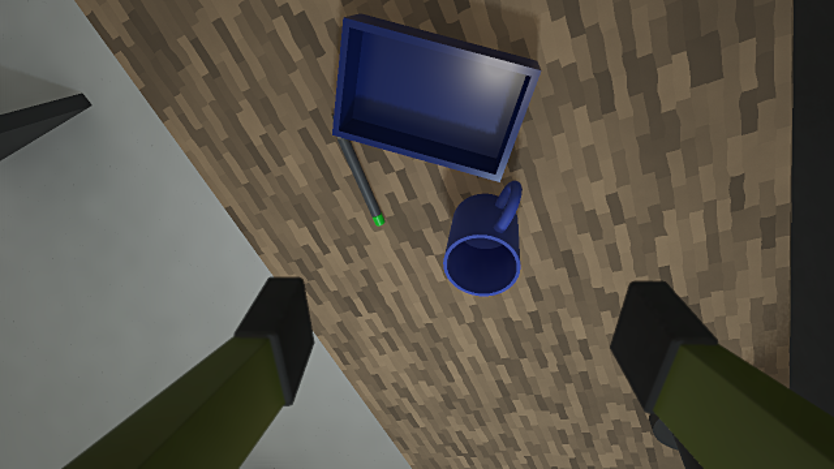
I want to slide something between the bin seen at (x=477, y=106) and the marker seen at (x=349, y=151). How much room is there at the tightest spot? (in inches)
0.3 inches
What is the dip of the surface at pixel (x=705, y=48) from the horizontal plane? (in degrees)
0°
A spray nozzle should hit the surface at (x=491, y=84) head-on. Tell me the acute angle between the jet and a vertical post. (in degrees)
0°
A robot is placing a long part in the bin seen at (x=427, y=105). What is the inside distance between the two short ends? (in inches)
5.5 inches
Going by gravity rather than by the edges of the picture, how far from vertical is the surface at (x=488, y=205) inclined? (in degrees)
0°
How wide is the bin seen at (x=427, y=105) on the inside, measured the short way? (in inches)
3.2 inches
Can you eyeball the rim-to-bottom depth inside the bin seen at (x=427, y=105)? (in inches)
1.5 inches
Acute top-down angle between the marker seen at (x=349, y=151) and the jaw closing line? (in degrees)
71°
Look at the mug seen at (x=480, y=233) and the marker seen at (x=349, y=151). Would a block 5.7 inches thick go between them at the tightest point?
Nope
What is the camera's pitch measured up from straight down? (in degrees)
34°
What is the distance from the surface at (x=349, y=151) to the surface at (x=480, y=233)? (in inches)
6.0 inches
